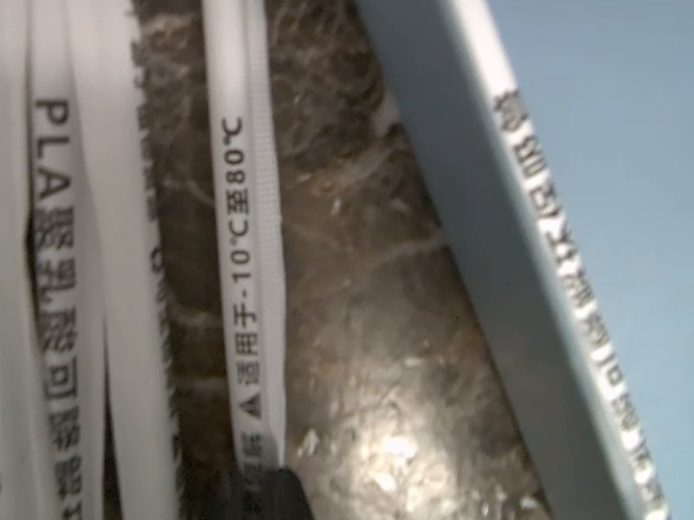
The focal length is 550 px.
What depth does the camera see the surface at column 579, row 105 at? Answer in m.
About 0.096 metres.
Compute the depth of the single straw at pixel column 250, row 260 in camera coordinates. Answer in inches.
Roughly 3.5 inches from the viewpoint.
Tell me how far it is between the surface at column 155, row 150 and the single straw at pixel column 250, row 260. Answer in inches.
I get 0.9 inches.
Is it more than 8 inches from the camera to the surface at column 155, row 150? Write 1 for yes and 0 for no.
0
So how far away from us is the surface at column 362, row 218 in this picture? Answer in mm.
Somewhere near 96 millimetres.
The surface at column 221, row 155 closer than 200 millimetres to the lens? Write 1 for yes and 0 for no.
1
